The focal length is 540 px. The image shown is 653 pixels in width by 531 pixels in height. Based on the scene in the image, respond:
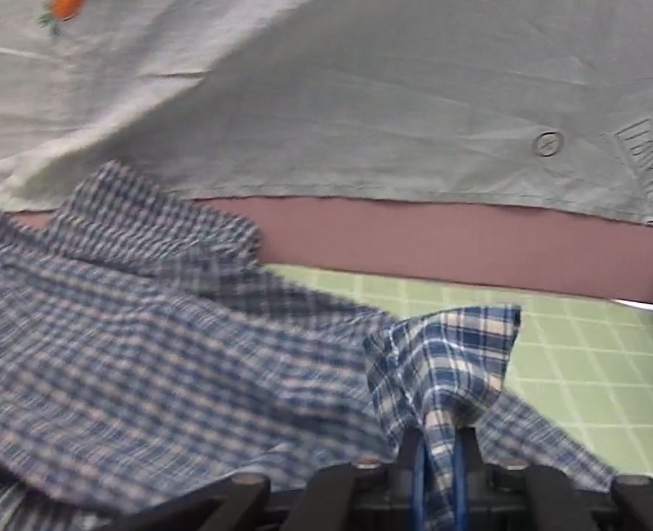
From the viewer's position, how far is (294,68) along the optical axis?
0.433 m

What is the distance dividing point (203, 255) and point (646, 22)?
15.79 inches

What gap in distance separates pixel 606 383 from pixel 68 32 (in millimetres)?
527

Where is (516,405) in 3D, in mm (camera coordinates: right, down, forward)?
(116, 87, 322)

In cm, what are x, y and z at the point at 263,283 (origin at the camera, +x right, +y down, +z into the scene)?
(-4.4, 1.2, 38.5)

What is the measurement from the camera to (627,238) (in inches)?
18.80

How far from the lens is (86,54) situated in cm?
42.2

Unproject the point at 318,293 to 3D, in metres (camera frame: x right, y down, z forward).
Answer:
(-0.005, 0.019, 0.387)

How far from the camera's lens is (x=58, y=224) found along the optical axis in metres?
0.430

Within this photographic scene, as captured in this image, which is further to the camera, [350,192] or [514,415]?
[350,192]

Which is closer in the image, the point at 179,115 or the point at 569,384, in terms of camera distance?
the point at 569,384

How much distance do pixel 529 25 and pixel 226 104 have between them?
0.256 meters

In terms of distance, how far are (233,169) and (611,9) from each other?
0.346m

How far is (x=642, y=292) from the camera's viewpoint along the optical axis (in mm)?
481

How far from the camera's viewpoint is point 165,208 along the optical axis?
1.520 ft

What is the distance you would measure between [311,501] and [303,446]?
19.3 centimetres

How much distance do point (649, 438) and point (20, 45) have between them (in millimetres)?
608

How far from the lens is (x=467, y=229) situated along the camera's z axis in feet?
1.586

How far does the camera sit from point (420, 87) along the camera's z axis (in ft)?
1.440

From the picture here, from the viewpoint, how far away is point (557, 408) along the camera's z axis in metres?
0.345

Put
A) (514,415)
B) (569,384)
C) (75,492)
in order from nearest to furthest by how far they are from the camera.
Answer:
(75,492) → (514,415) → (569,384)

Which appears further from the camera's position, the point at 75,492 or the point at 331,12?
the point at 331,12

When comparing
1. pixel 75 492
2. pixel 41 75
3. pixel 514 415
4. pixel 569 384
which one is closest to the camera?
pixel 75 492
